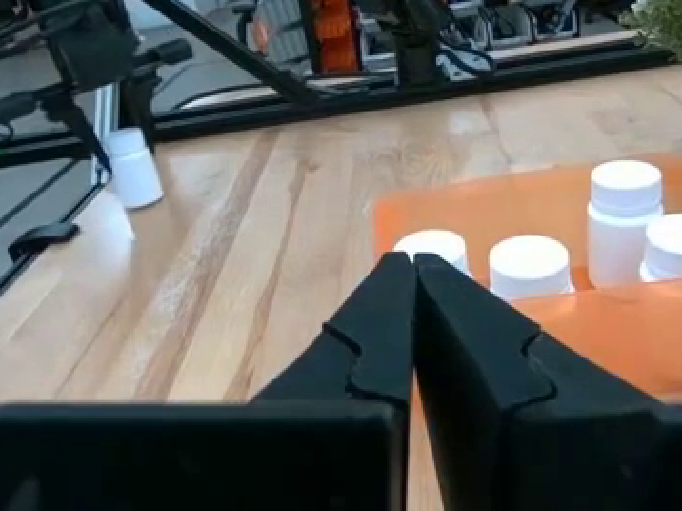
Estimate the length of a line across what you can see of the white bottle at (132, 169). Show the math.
True size ≈ 7.6 cm
Edges: (123, 131), (142, 206)
Size in the image = √((142 - 123)² + (206 - 131)²) = 77 px
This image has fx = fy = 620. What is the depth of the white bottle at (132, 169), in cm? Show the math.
Distance from the camera = focal length · true size / size in the image = 620 · 7.6 / 77 = 61.2 cm
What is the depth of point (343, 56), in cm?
285.5
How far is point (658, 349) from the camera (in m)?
0.27
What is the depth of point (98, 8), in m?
0.53
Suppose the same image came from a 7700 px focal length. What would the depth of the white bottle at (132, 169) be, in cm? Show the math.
Distance from the camera = focal length · true size / size in the image = 7700 · 7.6 / 77 = 760.0 cm
